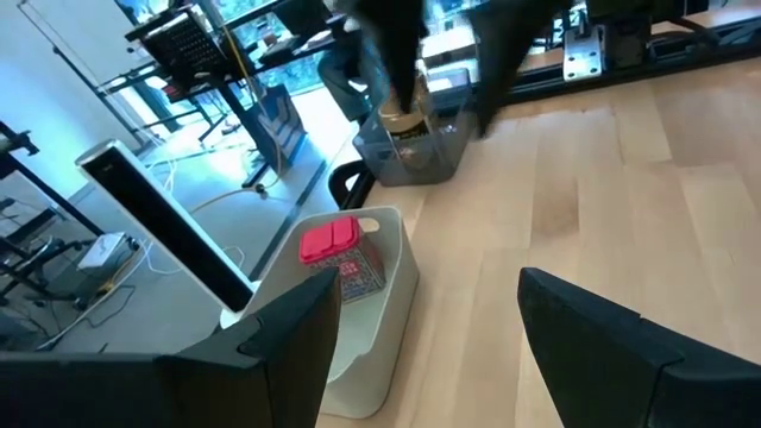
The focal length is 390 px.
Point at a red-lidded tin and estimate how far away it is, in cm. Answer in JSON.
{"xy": [337, 245], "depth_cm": 38.7}
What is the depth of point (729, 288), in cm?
29.6
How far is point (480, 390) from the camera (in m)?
0.31
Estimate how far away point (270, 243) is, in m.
2.20
